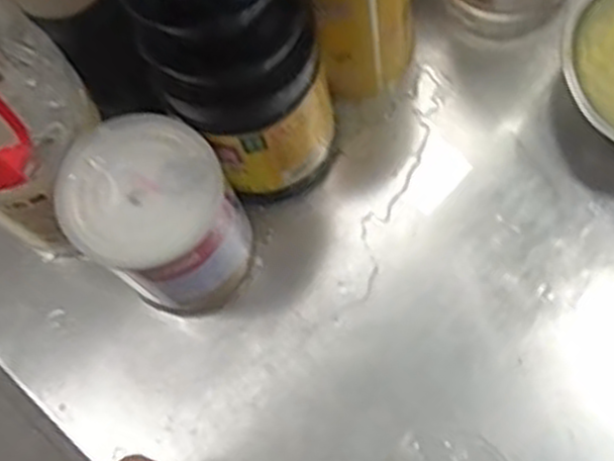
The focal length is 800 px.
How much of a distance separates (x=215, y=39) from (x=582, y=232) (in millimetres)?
315

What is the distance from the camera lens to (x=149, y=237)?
0.513m

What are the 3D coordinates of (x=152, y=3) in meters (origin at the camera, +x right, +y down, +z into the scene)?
(-0.077, -0.117, 0.440)

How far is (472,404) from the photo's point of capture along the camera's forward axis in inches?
22.47

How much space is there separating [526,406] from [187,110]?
1.020ft

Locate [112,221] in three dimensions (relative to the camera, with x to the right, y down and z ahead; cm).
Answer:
(-11.7, -0.4, 51.9)

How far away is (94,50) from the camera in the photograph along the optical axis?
60.0 cm

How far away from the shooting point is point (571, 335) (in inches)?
22.58

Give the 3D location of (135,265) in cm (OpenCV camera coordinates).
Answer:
(-10.2, 2.2, 51.2)

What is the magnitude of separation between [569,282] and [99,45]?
381 mm

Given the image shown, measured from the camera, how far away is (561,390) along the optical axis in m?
0.562

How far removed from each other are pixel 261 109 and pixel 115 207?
0.108 metres

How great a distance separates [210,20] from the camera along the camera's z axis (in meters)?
0.440

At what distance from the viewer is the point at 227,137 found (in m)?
0.537

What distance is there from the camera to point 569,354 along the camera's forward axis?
1.868 ft

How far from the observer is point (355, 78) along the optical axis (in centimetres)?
63.1

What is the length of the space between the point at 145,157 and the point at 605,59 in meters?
0.344
